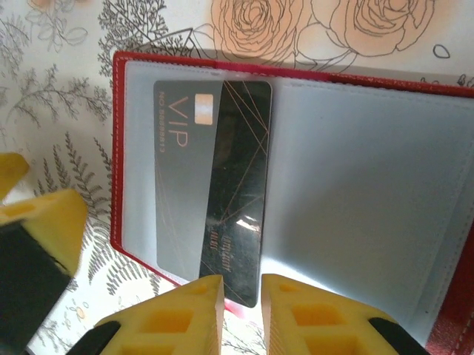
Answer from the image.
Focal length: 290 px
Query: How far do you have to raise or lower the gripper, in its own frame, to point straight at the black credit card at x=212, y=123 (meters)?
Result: up: 0.04
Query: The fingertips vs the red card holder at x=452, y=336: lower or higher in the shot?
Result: higher
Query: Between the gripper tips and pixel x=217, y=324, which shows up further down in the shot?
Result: pixel x=217, y=324
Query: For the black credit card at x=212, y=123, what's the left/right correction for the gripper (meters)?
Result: left: 0.01
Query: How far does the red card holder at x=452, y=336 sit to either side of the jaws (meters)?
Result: right: 0.06
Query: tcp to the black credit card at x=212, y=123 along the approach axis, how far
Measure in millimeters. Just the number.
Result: 41
